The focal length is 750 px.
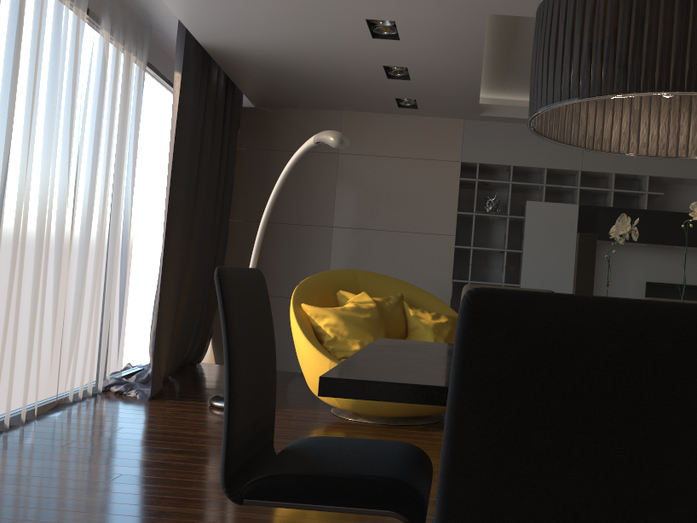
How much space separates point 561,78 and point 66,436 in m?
3.42

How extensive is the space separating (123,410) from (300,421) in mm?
1100

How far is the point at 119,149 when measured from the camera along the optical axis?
550cm

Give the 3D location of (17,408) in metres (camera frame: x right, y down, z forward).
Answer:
(-1.78, 0.80, 4.37)

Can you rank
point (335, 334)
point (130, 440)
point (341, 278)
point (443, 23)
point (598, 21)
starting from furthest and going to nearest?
point (341, 278) → point (335, 334) → point (443, 23) → point (130, 440) → point (598, 21)

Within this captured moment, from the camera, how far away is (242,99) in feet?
24.5

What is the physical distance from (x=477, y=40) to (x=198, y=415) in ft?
9.71

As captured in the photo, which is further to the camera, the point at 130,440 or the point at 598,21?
the point at 130,440

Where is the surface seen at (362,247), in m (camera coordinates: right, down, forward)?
(0.14, -0.13, 7.10)

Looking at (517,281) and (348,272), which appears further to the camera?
(517,281)

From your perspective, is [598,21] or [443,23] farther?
[443,23]

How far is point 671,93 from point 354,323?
363 centimetres

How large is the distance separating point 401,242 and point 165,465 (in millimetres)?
3786

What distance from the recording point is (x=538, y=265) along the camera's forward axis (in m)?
6.84

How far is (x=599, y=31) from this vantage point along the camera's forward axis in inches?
65.1

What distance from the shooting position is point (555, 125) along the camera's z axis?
201 centimetres

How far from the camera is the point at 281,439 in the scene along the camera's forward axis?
171 inches

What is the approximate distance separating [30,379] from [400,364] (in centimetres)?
333

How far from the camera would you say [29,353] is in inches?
173

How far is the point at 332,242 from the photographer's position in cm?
714

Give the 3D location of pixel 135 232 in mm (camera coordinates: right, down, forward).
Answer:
(-1663, -225, 6227)

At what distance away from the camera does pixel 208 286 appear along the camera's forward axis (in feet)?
22.8

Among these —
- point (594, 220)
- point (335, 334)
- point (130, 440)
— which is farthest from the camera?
point (594, 220)
